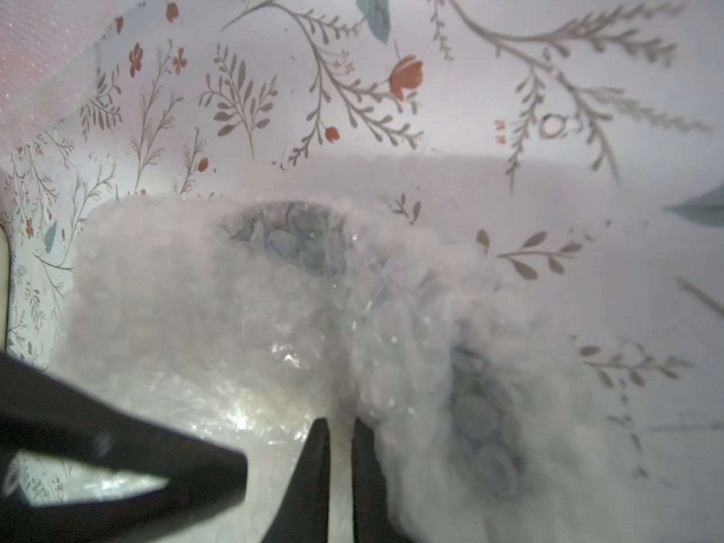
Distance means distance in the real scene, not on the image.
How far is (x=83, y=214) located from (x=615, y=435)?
0.306 metres

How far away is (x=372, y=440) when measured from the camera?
8.5 centimetres

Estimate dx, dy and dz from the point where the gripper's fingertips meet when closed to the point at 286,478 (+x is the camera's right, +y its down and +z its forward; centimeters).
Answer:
(-2.3, 2.5, 2.0)

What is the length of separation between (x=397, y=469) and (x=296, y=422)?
0.046 metres

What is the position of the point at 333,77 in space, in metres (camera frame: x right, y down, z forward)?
(-0.011, -0.068, 0.112)

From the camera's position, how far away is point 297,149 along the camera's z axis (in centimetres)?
12.1

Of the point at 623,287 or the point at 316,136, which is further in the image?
the point at 316,136

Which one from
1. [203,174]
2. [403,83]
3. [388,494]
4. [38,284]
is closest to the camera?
[388,494]

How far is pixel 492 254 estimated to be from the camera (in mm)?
91

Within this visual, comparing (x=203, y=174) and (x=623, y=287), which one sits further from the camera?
(x=203, y=174)

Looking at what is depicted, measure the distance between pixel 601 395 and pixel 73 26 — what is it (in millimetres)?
348

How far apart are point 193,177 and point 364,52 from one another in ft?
0.334

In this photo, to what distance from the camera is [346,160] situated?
0.111 meters

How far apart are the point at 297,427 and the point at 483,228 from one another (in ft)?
0.306

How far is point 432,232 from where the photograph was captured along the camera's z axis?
0.322 ft

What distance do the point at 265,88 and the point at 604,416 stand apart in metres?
0.155

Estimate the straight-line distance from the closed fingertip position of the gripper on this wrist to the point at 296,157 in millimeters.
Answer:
98

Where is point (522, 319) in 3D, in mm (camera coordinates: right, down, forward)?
(44, 12, 87)

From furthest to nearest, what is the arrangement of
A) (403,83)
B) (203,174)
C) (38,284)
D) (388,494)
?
(38,284), (203,174), (403,83), (388,494)

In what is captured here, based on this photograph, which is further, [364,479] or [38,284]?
[38,284]

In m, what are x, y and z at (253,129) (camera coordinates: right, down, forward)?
(-0.048, -0.059, 0.131)

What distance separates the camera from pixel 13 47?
241 millimetres

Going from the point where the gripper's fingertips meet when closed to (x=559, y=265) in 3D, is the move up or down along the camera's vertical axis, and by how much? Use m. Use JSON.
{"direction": "up", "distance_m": 0.051}

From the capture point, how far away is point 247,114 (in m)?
0.132

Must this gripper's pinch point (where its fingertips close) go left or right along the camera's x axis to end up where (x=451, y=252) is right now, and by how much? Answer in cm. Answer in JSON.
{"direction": "right", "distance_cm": 3.3}

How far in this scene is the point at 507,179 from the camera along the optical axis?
0.290ft

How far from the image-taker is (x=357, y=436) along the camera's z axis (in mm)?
85
